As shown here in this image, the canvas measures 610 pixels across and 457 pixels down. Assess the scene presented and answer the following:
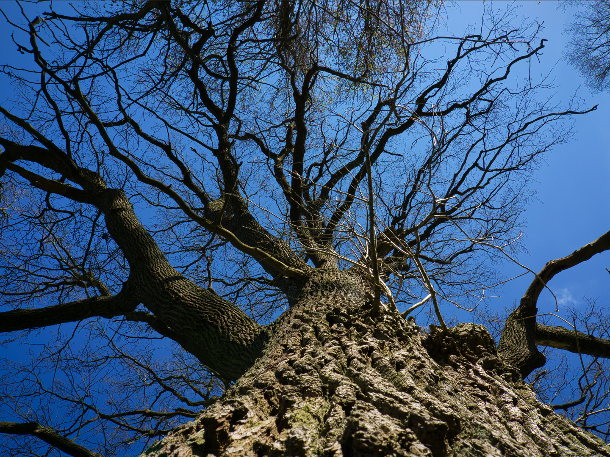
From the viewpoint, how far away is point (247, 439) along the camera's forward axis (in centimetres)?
113

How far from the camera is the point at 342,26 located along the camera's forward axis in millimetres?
3191

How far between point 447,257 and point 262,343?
140 inches

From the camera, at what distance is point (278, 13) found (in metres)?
3.38

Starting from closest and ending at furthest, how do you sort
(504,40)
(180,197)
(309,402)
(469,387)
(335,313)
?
(309,402)
(469,387)
(335,313)
(180,197)
(504,40)

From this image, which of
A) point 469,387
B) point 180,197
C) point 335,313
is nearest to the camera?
point 469,387

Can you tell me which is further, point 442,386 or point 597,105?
point 597,105

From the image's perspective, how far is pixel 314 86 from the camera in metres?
4.59

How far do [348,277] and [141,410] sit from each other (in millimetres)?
2957

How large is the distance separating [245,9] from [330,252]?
9.12ft

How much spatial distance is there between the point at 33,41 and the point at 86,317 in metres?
2.73

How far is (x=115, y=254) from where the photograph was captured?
15.5 ft

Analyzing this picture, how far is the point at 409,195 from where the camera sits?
13.3ft

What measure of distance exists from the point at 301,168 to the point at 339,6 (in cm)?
212

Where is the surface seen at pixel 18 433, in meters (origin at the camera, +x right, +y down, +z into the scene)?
(-2.85, 2.05, 3.40)

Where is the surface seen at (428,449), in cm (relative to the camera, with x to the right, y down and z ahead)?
(37, 66, 100)

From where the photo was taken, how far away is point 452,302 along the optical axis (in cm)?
237

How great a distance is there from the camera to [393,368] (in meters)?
1.61

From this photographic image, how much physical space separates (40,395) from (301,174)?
413 cm

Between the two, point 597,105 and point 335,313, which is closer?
point 335,313

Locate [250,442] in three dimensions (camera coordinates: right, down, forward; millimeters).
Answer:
(-177, 709, 1119)

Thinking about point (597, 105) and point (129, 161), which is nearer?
point (129, 161)

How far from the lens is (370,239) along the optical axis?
1935mm
